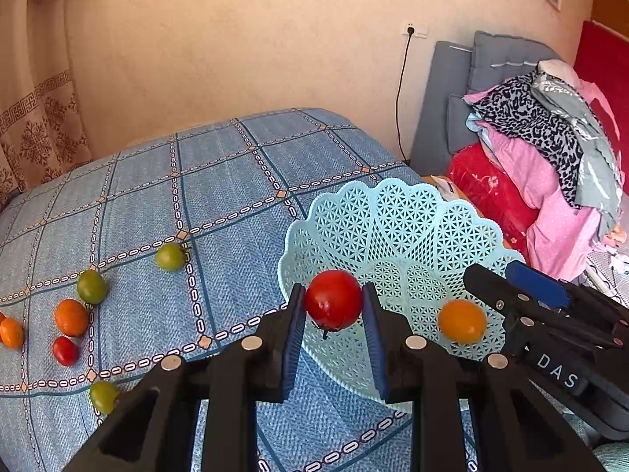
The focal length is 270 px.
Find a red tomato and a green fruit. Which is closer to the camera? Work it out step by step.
Red tomato: pixel (332, 298), depth ~ 11.2 cm
Green fruit: pixel (171, 258), depth ~ 22.7 cm
Compare the depths: 11.2 < 22.7
Closer to the camera: red tomato
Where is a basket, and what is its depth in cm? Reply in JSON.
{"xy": [406, 240], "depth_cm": 27.5}
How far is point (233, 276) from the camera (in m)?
0.24
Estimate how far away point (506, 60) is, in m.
1.11
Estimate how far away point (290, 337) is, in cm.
8.4
